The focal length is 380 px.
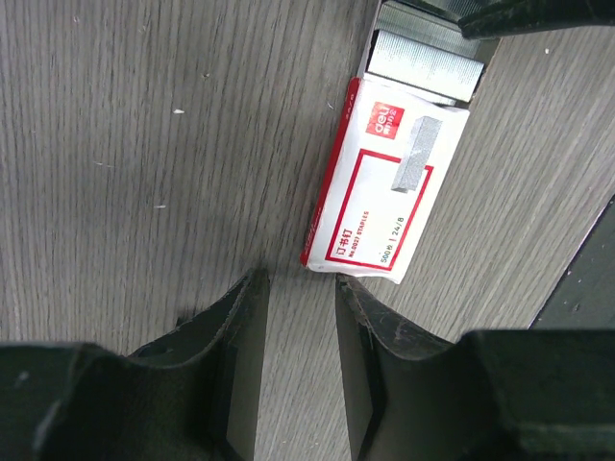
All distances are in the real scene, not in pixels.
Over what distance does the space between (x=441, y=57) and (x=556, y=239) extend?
0.320 feet

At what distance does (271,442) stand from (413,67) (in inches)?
7.35

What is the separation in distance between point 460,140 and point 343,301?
2.89 inches

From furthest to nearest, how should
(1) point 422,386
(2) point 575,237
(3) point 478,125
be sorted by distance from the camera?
(2) point 575,237 → (3) point 478,125 → (1) point 422,386

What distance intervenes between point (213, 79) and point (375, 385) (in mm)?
101

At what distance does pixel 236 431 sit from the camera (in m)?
0.083

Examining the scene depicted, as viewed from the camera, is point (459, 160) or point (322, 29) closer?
point (322, 29)

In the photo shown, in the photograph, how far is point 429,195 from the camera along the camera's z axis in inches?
5.17

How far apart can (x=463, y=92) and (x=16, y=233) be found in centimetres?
16.1

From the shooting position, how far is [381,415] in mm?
63

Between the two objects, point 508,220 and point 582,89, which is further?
point 508,220

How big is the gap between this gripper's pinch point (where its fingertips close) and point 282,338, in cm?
3.5

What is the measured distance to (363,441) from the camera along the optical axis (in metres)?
0.083

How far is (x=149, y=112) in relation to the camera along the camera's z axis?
121mm

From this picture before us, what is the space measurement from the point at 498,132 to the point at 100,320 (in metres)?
0.171

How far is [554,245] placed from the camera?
16.1 cm

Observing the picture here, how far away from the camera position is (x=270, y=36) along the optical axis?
115 mm

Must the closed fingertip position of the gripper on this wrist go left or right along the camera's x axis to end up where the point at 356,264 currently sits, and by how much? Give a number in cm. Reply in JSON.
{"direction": "right", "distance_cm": 2.1}

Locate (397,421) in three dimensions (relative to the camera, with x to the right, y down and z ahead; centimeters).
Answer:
(1.4, 3.1, 6.1)

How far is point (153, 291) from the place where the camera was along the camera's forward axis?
5.90 inches

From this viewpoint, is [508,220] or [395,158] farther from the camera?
[508,220]

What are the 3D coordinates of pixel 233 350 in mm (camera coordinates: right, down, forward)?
(-16, 24, 78)

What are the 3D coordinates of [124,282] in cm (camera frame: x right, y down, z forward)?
(-7.2, 2.0, 14.7)

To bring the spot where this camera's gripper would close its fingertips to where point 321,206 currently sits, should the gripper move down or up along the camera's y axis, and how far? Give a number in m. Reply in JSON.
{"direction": "up", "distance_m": 0.027}

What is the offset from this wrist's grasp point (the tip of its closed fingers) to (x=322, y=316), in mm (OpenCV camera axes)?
(9, 18, 15)

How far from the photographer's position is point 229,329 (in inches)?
3.44

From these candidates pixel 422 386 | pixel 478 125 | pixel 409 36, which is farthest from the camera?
pixel 478 125
